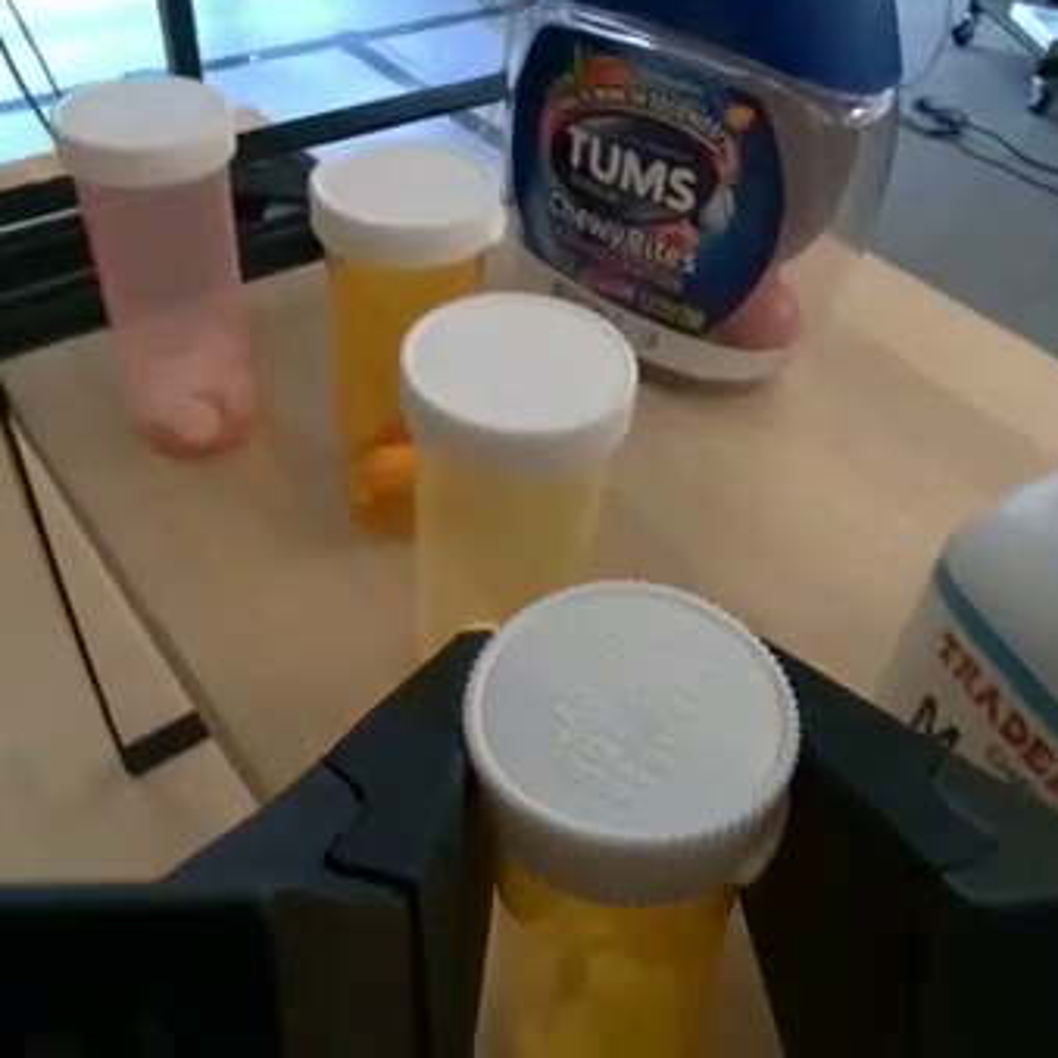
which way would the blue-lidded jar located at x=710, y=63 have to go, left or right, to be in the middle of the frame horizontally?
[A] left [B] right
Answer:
A
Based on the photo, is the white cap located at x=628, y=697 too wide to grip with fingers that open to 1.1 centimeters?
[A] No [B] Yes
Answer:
B
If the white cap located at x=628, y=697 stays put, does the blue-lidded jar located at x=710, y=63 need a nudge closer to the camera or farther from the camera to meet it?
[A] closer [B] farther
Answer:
A
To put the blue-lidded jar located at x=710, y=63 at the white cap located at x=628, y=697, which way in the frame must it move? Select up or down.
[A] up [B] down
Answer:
B
